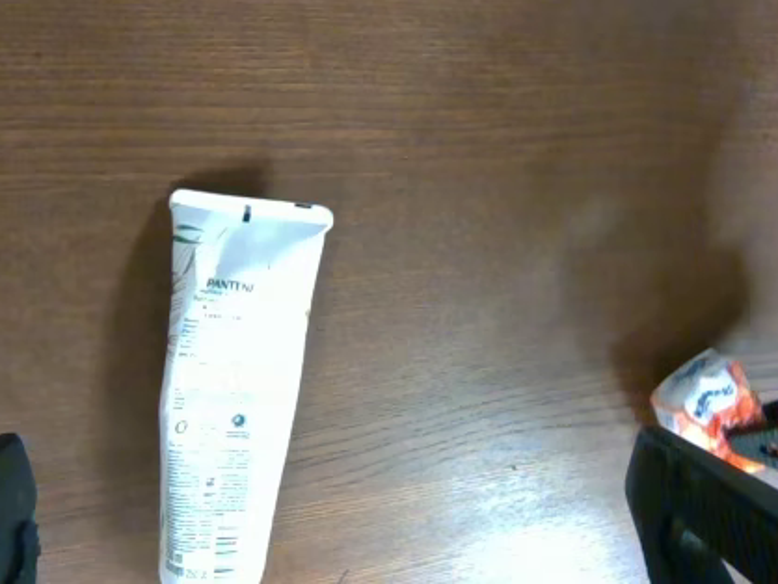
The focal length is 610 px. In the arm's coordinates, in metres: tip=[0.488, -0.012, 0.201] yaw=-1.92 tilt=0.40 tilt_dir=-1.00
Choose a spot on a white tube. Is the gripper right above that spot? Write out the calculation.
White tube: pixel (248, 240)
Where the gripper would land: (230, 272)
Gap right in the picture: about 0.008 m
Gap up in the picture: about 0.014 m
Picture right, in the arm's axes = (cos(yaw), sin(yaw)) = (cos(-1.92), sin(-1.92)) = (-0.342, -0.940)
Picture up, in the arm's axes = (-sin(yaw), cos(yaw)) = (0.940, -0.342)
Move = gap right * picture right + gap up * picture up = 0.008 * (-0.342, -0.940) + 0.014 * (0.940, -0.342) = (0.010, -0.012) m
New position = tip + move = (0.488, -0.012) + (0.010, -0.012) = (0.498, -0.024) m
Distance to move = sqrt(0.010^2 + (-0.012)^2) = 0.016 m
Lined up (within 0.02 m)? 0.016 < 0.02, so yes
